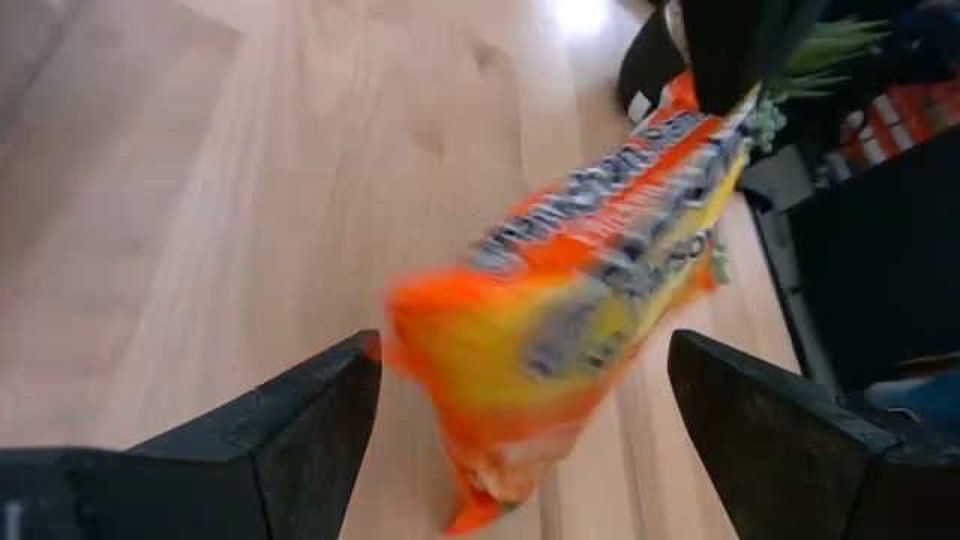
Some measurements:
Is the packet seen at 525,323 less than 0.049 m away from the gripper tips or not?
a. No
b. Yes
b
